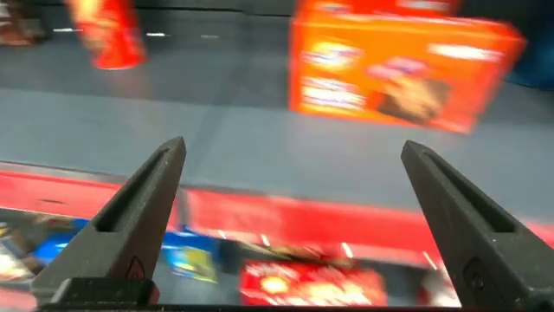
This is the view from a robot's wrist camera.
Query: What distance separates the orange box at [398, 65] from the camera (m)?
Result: about 0.287 meters
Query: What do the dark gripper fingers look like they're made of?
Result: They look like they are made of black plastic.
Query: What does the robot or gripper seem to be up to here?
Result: Reaching toward items on store-like shelves
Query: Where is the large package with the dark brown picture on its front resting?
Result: It is sitting on the grey shelf.
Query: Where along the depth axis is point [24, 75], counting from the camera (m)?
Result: about 0.420 meters
